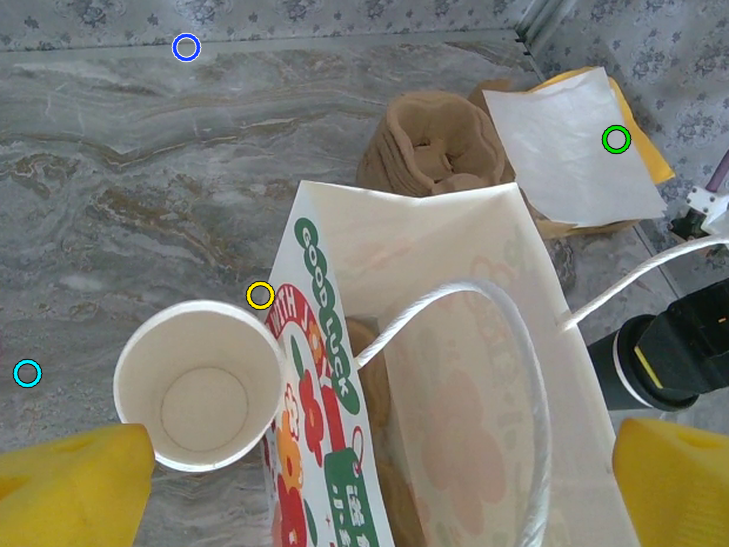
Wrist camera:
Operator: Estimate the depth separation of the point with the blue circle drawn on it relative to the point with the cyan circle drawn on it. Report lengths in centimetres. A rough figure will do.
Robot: 18 centimetres
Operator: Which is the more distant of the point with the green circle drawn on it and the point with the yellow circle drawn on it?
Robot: the point with the green circle drawn on it
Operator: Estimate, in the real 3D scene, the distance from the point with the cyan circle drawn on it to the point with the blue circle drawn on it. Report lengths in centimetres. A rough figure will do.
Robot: 39 centimetres
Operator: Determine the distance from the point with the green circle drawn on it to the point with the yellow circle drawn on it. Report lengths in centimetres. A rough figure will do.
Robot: 51 centimetres
